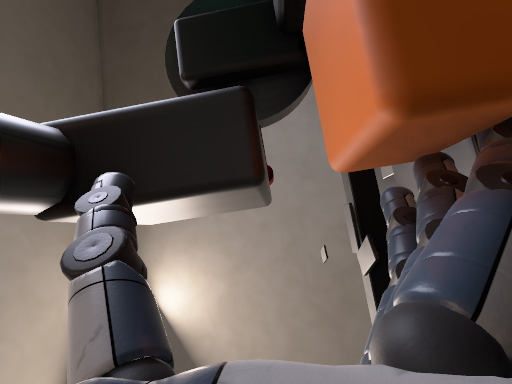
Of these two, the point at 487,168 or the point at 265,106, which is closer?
the point at 487,168

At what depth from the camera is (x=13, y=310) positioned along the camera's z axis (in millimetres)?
2122

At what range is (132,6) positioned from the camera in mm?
3985

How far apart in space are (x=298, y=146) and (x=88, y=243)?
11.392 ft

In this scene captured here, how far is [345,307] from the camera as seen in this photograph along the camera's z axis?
3119 millimetres

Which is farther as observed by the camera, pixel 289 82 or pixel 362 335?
pixel 362 335

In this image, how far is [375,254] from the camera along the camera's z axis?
22.6 centimetres

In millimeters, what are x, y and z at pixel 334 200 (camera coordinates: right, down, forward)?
(1004, 109, 3307)

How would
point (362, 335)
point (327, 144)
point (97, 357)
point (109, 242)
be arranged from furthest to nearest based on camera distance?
point (362, 335) > point (327, 144) > point (109, 242) > point (97, 357)

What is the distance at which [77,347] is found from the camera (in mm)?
62

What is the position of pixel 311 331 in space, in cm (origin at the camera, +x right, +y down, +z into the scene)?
(66.9, 168.0, 311.5)

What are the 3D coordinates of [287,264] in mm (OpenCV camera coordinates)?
(396, 911, 3248)

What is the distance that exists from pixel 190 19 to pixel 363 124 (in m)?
0.334

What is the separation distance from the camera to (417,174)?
0.119m

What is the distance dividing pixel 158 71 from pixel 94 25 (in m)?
1.258

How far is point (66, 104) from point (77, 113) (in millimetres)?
172

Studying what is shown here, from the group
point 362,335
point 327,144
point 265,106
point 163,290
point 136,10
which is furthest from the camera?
point 136,10

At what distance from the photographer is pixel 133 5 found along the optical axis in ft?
13.078

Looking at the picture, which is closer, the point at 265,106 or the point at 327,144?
the point at 327,144

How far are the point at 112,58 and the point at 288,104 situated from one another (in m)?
4.593

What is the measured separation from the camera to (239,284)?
10.712 ft

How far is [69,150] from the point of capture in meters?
0.190

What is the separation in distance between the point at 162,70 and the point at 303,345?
4.162 meters
